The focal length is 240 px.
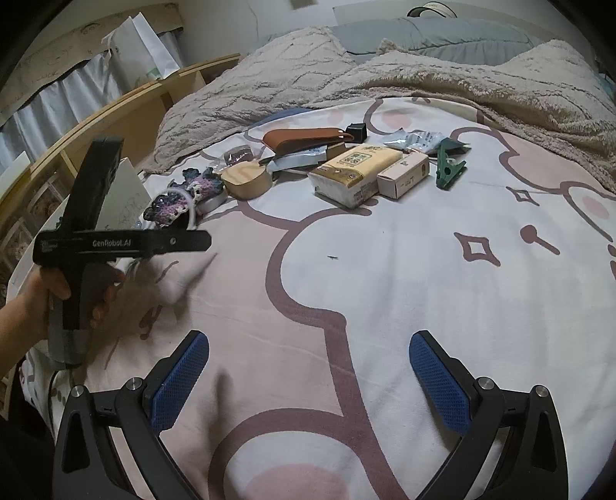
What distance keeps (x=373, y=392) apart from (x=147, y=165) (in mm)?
662

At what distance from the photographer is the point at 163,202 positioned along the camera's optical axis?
24.0 centimetres

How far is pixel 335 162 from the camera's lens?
200 mm

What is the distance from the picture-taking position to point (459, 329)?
99 mm

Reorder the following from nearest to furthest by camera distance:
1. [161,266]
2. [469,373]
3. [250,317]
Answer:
[469,373] < [250,317] < [161,266]

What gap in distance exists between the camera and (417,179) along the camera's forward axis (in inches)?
7.16

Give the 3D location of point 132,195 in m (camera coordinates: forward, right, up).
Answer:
(0.278, -0.272, 0.106)

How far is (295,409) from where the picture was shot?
0.322ft

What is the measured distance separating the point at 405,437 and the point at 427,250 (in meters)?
0.109

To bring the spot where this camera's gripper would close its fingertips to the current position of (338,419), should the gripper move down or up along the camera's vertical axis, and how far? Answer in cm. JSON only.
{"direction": "down", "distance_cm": 3.3}

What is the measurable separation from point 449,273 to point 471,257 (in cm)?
2.1

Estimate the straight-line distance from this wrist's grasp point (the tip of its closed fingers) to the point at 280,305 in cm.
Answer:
2.7

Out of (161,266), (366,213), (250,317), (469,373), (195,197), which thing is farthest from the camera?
(195,197)

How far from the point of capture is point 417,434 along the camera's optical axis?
0.075m

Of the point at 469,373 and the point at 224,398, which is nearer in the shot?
the point at 469,373

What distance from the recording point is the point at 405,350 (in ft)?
0.337

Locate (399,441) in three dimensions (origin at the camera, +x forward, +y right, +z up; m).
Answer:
(0.075, 0.038, -0.075)

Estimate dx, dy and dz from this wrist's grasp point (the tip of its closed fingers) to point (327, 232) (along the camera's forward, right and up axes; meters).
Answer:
(0.048, 0.012, 0.061)

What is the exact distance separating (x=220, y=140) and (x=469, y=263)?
0.585 meters

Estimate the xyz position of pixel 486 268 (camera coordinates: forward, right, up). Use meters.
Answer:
(0.114, 0.106, -0.002)

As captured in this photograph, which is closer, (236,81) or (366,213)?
(366,213)

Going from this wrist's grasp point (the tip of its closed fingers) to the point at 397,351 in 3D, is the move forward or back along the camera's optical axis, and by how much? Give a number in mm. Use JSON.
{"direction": "back", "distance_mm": 25}

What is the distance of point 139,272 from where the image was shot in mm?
234

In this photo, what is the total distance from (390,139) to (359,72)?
0.997 feet

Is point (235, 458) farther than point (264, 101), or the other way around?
point (264, 101)

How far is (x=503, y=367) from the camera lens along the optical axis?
0.254 ft

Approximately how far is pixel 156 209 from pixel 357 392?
27.8cm
